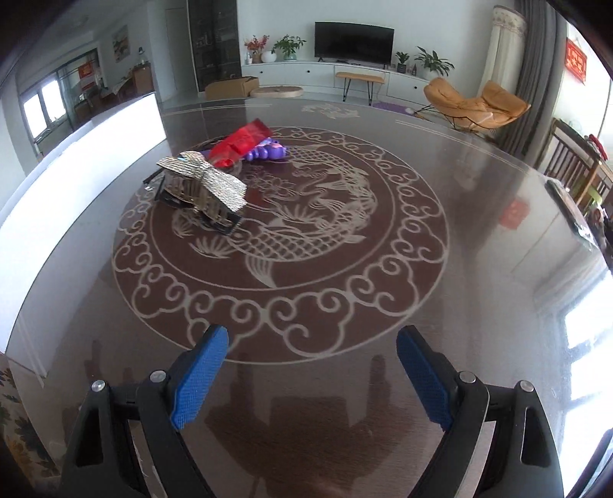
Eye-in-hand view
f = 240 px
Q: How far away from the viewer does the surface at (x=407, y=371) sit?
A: approximately 9.5 cm
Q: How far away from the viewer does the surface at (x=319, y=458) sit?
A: approximately 9.5 cm
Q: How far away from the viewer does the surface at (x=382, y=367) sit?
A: approximately 12.6 cm
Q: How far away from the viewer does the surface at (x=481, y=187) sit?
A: approximately 24.8 cm
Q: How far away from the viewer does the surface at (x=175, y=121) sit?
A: approximately 41.3 cm
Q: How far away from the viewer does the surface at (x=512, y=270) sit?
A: approximately 16.7 cm
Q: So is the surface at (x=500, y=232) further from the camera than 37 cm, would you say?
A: no
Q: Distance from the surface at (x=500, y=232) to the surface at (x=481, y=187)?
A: approximately 9.0 cm
